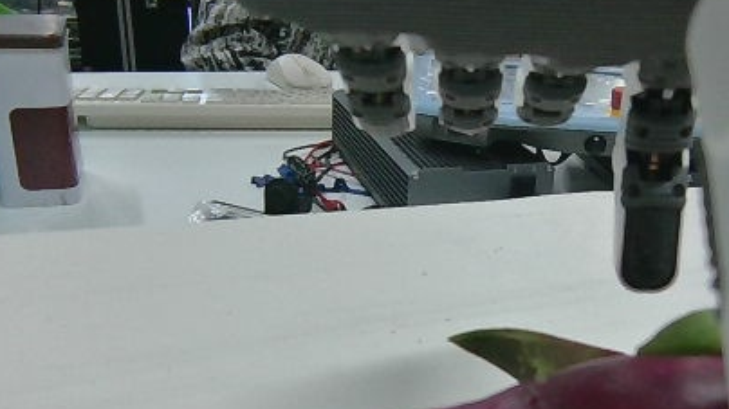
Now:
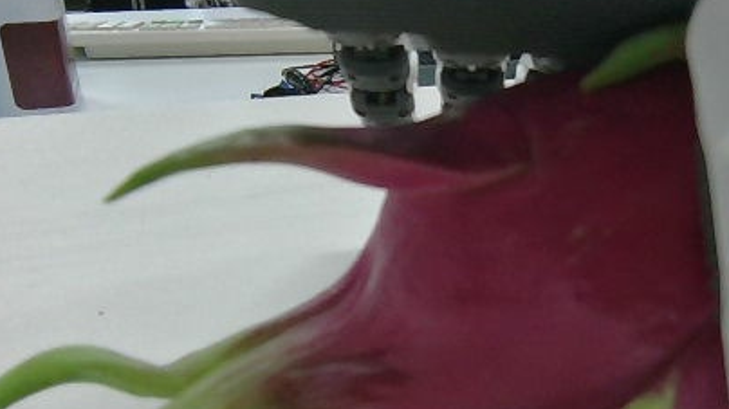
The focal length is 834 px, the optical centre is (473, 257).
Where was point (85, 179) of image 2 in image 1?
[110, 314]
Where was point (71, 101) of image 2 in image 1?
[75, 183]
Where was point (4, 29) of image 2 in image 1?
[14, 114]
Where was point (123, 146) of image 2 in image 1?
[144, 274]
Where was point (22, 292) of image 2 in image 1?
out of view
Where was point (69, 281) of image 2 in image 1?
out of view
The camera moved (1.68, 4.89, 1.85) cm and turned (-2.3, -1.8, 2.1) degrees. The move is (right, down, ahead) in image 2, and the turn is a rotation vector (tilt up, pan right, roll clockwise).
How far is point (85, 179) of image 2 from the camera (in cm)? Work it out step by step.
Match in image 1: (110, 314)
Lens distortion: small
Corrected for the turn = (110, 314) rotated by (2.3, 1.8, -2.1) degrees = (143, 292)
Shift in y = 292 - 179 = 113 px
Pixels from centre = 292 - 257 = 35 px
Depth = (focal length × move down - pixels from centre × move ahead) / shift = (834 × 4.89 - 35 × 1.85) / 113 = (4078.26 - 64.75) / 113 = 4013.51 / 113 = 35.5 cm
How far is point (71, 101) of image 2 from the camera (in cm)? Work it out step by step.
Match in image 1: (75, 183)
Lens distortion: small
Corrected for the turn = (75, 183) rotated by (2.3, 1.8, -2.1) degrees = (102, 164)
Shift in y = 164 - 101 = 63 px
Pixels from centre = 164 - 257 = -93 px
Depth = (focal length × move down - pixels from centre × move ahead) / shift = (834 × 4.89 - (-93) × 1.85) / 63 = (4078.26 - (-172.05)) / 63 = 4250.31 / 63 = 67.5 cm
